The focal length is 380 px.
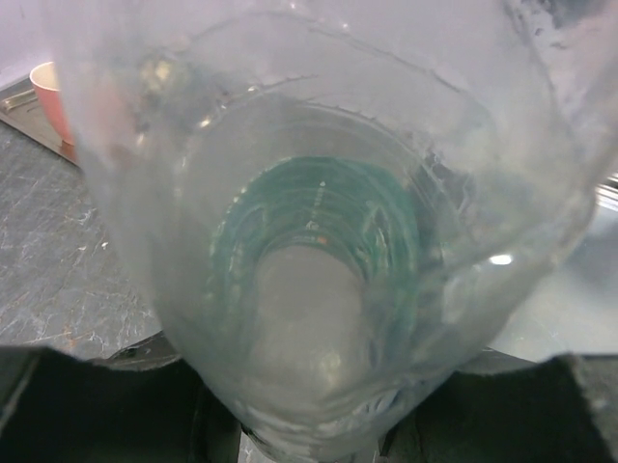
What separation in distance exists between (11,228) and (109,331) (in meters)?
0.20

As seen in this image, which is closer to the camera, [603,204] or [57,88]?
[57,88]

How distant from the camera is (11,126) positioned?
591 millimetres

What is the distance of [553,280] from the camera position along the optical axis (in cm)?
60.9

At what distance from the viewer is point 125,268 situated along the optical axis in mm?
475

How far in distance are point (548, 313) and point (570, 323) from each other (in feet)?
0.11

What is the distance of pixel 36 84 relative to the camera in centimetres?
50.8

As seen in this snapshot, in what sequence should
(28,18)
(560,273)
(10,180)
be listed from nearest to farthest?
(10,180) < (560,273) < (28,18)

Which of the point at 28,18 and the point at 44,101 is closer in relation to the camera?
the point at 44,101

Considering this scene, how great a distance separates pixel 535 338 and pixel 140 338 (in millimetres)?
519

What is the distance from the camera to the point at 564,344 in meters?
0.53

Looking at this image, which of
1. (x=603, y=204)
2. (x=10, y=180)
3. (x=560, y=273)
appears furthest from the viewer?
(x=603, y=204)

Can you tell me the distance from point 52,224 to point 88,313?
149 millimetres

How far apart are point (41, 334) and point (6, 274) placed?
0.316ft

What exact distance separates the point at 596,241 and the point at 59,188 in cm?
90.5

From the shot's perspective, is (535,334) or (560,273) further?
(560,273)

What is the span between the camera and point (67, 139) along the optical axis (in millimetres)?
578

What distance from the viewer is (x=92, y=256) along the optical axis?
47.5cm

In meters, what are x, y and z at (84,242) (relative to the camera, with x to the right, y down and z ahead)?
(-0.297, 0.012, 0.485)

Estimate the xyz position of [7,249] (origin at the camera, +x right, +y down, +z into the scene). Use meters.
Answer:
(-0.375, 0.020, 0.458)

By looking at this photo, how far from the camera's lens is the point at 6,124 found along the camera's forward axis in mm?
593

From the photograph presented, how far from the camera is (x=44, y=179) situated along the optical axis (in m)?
0.54

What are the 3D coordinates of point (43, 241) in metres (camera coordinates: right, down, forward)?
(-0.343, 0.011, 0.474)
